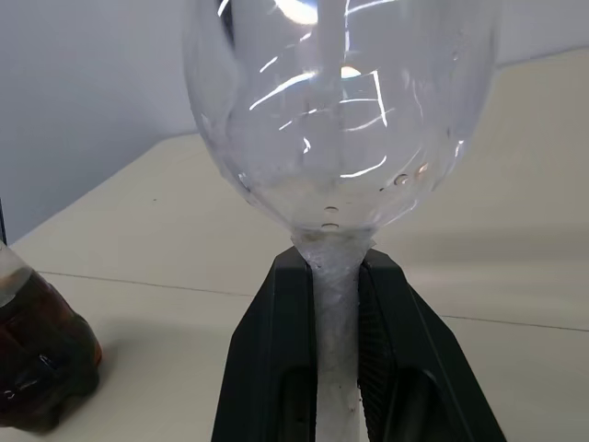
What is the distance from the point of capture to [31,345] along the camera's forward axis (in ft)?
0.663

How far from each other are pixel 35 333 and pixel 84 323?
3.5 cm

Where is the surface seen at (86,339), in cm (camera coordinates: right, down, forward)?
(-13.1, 7.6, 23.2)

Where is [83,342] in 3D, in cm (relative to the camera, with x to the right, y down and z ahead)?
(-13.1, 7.7, 22.9)

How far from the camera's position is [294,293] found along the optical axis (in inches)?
2.89

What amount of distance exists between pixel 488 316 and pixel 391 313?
135 millimetres

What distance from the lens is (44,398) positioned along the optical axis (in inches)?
8.14

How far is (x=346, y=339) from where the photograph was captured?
0.071 m

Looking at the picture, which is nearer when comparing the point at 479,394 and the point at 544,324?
the point at 479,394

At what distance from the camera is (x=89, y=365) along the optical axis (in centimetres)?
22.8

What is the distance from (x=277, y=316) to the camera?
0.067 metres

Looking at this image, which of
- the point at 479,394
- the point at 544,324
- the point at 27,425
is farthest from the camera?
the point at 27,425

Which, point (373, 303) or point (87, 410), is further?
point (87, 410)

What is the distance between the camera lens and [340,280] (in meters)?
0.077

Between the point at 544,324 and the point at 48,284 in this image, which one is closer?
the point at 544,324

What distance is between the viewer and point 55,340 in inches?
8.42

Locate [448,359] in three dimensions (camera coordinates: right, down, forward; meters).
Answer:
(0.028, 0.024, 0.064)

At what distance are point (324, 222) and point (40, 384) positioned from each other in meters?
0.217

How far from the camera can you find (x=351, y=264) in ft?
0.255

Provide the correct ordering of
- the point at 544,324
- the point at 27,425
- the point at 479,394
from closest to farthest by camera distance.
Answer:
the point at 479,394, the point at 544,324, the point at 27,425

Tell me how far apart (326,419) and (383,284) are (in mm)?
29

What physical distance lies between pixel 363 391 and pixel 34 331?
0.213m
